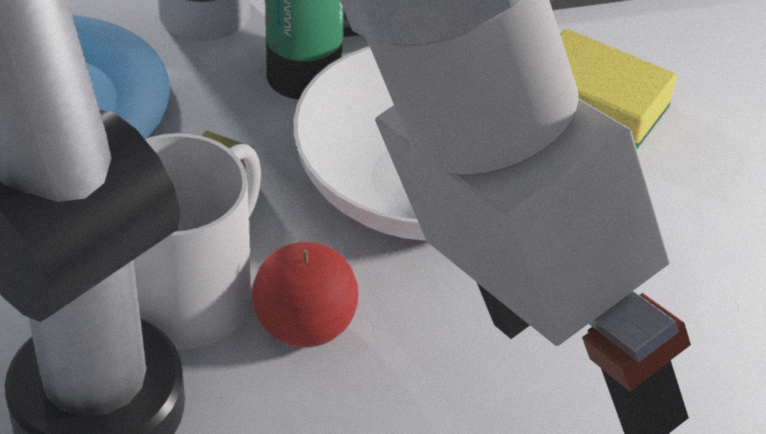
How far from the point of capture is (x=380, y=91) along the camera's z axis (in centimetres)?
117.8

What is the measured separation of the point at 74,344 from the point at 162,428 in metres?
0.09

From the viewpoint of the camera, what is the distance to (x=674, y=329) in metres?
0.50

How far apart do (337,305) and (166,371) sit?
117 mm

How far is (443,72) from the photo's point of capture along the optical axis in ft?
1.52

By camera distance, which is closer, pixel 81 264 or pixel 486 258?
pixel 486 258

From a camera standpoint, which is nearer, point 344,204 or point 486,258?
point 486,258

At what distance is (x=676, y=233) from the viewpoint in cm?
111.9

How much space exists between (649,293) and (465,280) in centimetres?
12.9

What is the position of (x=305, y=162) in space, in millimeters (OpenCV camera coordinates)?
(-54, -38, 1075)

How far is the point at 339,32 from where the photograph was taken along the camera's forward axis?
1.18 meters

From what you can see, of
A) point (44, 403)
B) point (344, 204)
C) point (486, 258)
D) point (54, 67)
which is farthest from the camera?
point (344, 204)

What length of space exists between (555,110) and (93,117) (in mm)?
391

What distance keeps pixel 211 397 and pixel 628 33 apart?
1.641 feet

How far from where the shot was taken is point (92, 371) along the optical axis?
913mm

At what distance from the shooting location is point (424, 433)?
987 mm

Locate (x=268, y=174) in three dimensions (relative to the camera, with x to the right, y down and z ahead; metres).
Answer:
(-0.085, -0.032, 1.145)

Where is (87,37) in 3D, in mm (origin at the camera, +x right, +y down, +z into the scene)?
(-237, -144, 1228)

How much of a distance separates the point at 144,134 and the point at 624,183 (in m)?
0.71

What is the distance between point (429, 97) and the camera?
0.47m

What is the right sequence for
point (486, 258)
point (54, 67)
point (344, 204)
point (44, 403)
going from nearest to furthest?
point (486, 258) < point (54, 67) < point (44, 403) < point (344, 204)

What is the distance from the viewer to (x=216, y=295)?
999 mm

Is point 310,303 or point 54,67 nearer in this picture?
point 54,67
